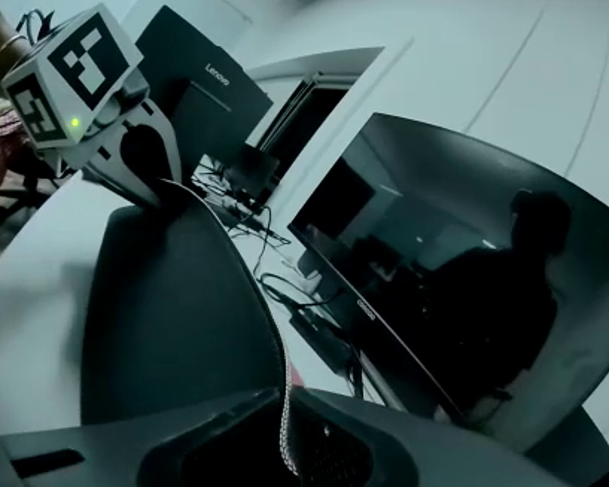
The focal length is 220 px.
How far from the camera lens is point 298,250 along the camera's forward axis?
780 millimetres

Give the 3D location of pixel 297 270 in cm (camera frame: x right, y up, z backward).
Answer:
(-2.1, -7.8, -65.9)

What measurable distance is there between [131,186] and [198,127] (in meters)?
0.596

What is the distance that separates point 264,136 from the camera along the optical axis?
172.7 centimetres

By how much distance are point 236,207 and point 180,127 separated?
1.023 ft

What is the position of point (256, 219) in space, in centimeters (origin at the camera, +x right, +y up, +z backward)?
(-17.3, 9.0, -81.7)

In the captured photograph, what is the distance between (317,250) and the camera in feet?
1.601

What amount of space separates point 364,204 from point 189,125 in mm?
575

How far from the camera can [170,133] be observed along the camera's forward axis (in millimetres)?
212

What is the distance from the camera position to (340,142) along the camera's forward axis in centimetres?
89.8

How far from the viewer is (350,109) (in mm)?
901

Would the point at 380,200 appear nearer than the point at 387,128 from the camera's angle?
Yes

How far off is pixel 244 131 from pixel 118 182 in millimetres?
816

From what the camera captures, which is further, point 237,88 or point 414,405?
point 237,88

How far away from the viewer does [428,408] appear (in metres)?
0.303

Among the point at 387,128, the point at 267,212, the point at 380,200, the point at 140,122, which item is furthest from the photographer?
the point at 267,212

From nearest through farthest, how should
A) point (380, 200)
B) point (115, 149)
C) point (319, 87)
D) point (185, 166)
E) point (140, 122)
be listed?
1. point (115, 149)
2. point (140, 122)
3. point (380, 200)
4. point (185, 166)
5. point (319, 87)

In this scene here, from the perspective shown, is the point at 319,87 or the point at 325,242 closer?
the point at 325,242

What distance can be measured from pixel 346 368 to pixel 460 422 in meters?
0.199

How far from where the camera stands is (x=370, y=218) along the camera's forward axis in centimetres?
43.1

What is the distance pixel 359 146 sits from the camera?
0.516 meters

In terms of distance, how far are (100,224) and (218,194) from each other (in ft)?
1.730

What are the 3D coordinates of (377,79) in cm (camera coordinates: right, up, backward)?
(32.0, 71.6, -88.0)
